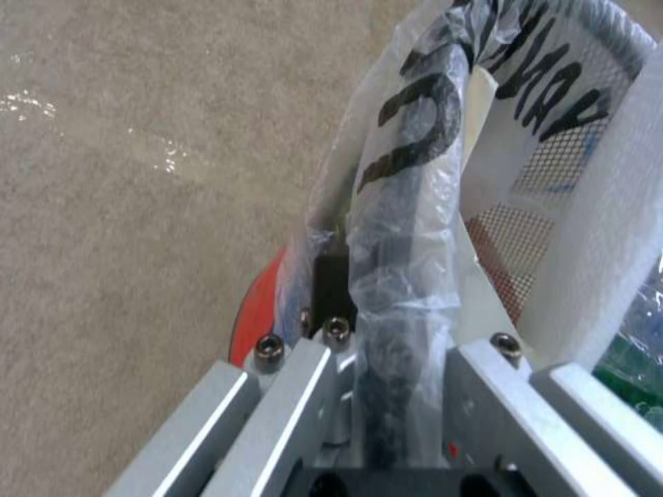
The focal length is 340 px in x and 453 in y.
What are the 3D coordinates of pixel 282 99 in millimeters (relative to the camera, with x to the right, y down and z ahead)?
(-82, -194, 596)

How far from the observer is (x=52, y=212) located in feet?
1.373

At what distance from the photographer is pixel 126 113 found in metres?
0.497

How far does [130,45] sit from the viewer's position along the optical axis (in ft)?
1.777

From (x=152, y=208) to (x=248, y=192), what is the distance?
13.2cm

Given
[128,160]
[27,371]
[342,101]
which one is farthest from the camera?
[342,101]

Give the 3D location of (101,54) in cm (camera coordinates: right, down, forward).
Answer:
(-35.1, -22.2, 51.9)

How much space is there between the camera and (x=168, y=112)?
51.8 cm

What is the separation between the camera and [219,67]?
580 mm

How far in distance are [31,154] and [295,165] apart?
0.351 m

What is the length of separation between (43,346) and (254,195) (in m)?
0.284

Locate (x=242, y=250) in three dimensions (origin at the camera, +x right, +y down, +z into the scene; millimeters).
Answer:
(-122, 4, 475)

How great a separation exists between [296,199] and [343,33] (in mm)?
345

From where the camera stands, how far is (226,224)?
482mm

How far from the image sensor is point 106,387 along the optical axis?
1.222 feet

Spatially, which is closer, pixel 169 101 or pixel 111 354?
pixel 111 354

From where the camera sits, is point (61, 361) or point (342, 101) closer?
point (61, 361)

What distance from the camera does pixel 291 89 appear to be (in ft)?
2.007

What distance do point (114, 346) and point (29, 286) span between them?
0.107 m

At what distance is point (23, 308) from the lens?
1.230ft

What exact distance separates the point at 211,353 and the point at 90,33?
0.431 meters

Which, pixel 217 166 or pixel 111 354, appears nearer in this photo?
pixel 111 354

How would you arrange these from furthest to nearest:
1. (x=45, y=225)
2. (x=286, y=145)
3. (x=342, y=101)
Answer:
(x=342, y=101)
(x=286, y=145)
(x=45, y=225)
